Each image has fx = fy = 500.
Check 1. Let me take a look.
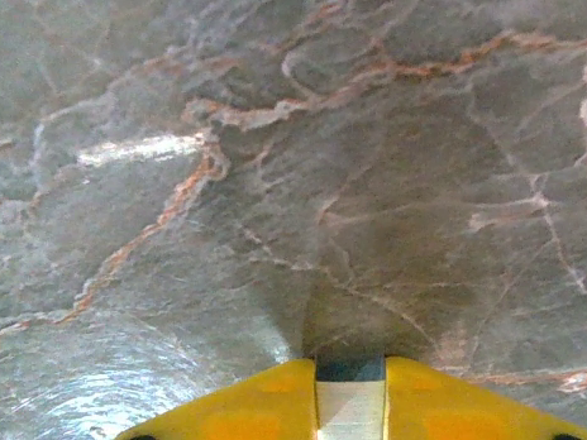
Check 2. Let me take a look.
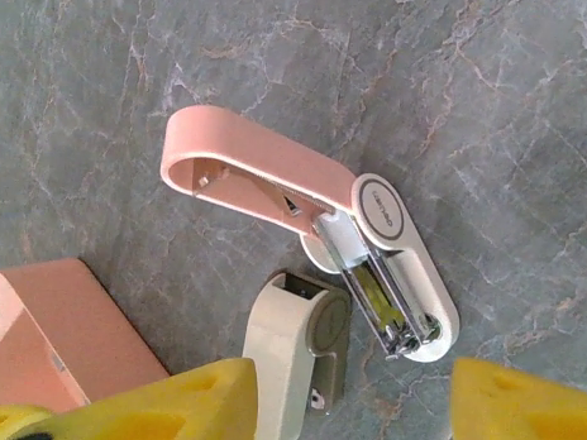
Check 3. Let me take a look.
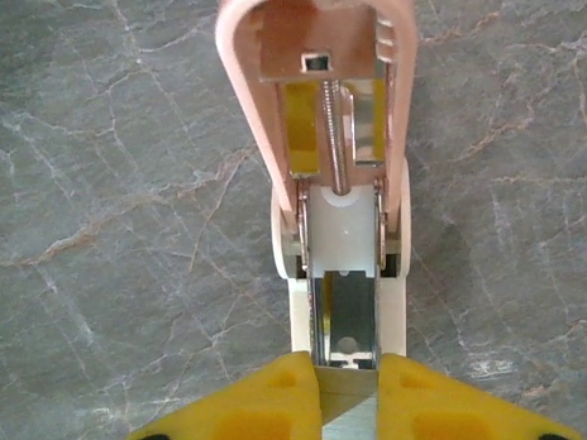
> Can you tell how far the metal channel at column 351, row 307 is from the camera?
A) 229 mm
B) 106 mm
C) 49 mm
B)
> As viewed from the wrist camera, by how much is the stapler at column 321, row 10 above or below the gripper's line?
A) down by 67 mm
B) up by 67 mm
B)
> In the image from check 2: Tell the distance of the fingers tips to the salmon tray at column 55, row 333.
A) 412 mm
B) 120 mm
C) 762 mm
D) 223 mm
D)
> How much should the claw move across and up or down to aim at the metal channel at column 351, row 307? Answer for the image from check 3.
Left by 1 mm, then up by 4 mm
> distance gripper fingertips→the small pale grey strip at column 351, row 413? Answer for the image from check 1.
6 mm
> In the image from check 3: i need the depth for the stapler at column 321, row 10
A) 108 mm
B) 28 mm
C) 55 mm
C)
